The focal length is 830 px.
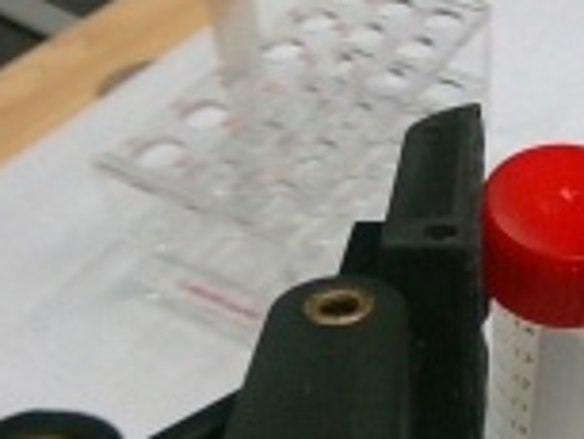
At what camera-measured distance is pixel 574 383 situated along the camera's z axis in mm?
96

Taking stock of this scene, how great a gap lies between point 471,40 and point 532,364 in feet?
0.936

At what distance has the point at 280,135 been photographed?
30.9cm

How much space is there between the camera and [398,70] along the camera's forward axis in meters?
0.327

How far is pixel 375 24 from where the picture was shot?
0.351 meters

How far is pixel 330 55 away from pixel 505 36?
158mm

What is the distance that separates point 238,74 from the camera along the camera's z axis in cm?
32.5

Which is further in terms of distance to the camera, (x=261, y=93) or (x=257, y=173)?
(x=261, y=93)

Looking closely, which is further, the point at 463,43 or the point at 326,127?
the point at 463,43

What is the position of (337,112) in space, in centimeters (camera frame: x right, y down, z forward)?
(1.8, -4.0, 31.3)

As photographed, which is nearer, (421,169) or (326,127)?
(421,169)

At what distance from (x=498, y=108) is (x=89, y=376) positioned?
0.221 metres

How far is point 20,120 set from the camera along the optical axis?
0.491 m

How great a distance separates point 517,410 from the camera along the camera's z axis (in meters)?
0.104

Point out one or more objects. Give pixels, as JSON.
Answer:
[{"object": "clear plastic tube", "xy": [543, 425]}]

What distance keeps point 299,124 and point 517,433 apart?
213 mm

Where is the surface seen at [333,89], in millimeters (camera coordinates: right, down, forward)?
(17, -50, 322)

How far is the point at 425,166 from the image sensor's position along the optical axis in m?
0.089
